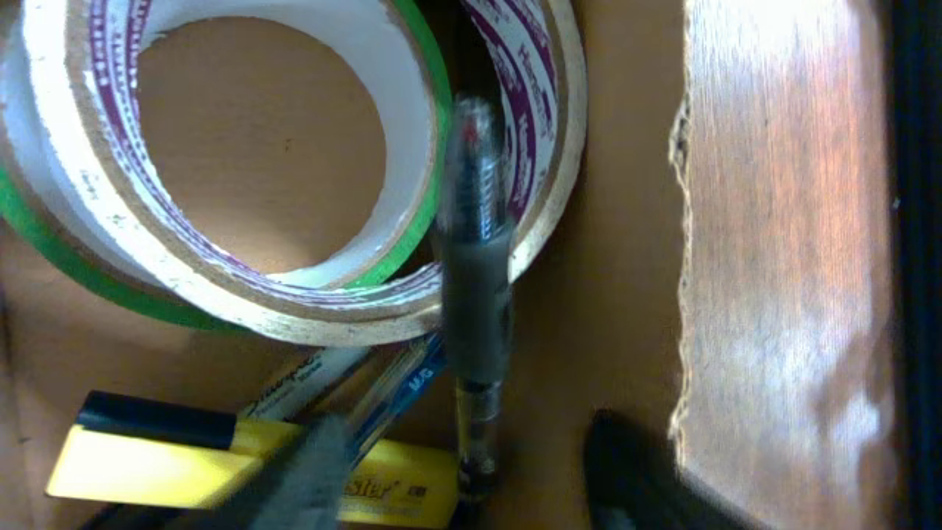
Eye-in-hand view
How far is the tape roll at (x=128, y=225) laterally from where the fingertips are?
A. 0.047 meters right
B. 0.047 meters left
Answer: B. 0.047 meters left
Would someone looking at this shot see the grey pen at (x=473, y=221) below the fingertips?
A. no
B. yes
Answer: A. no
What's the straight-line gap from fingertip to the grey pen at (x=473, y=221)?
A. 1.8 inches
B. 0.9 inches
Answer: A. 1.8 inches
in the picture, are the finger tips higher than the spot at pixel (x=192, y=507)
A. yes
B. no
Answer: A. yes
